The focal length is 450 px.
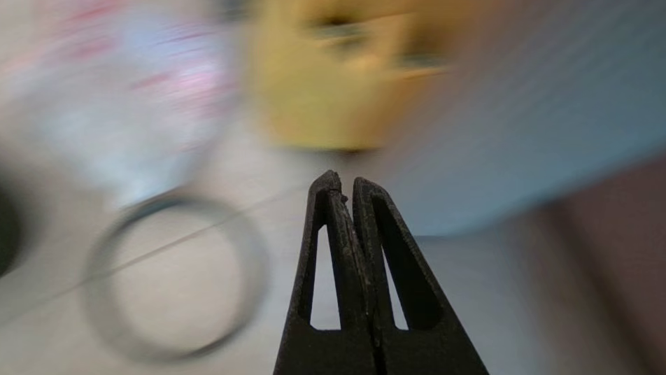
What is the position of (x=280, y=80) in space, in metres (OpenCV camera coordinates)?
(-0.079, -0.158, 0.675)

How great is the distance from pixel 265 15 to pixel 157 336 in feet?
1.613

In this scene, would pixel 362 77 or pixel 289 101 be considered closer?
pixel 362 77

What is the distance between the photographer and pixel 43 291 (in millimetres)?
644

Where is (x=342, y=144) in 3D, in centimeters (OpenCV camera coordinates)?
(1.3, -6.5, 69.7)

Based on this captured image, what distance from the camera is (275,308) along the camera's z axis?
709 mm

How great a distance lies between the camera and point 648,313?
0.774 meters

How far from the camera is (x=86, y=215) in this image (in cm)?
68.7

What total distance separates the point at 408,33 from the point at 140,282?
52.7cm

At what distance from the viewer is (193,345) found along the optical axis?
66.8 centimetres

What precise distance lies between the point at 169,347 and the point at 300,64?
0.461 metres

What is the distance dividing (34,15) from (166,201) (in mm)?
384

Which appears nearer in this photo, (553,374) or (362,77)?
(362,77)

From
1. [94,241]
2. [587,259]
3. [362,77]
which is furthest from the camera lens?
[587,259]

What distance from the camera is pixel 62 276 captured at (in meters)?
0.656

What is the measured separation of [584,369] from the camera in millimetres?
784

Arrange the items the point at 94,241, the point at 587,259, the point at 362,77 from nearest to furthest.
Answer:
1. the point at 362,77
2. the point at 94,241
3. the point at 587,259

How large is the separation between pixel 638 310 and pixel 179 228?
0.798 meters

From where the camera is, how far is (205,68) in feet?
2.332

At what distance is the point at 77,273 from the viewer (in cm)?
66.0

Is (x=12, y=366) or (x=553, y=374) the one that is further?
(x=553, y=374)

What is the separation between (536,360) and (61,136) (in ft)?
2.779

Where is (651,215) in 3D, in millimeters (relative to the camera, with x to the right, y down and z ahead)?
(486, 44, 699)
